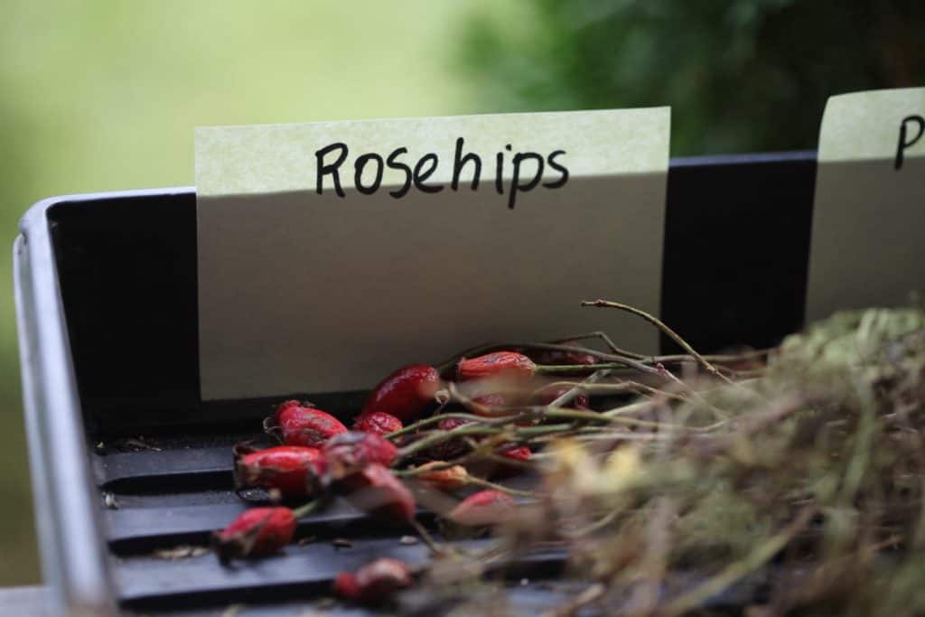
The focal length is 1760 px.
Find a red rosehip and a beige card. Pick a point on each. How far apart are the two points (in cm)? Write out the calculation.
Red rosehip: pixel (280, 469), depth ≈ 39.7 cm
Beige card: pixel (421, 240), depth ≈ 46.9 cm
Offset in the image plane ≈ 6.2 cm
Depth offset = 46.9 − 39.7 = 7.2 cm
Total distance = √(offset in the image plane² + depth offset²) = √(6.2² + 7.2²) = 9.5 cm
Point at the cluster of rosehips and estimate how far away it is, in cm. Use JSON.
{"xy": [372, 462], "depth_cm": 38.0}
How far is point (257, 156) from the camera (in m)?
0.45
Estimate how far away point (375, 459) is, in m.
0.38
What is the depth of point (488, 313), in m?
0.48
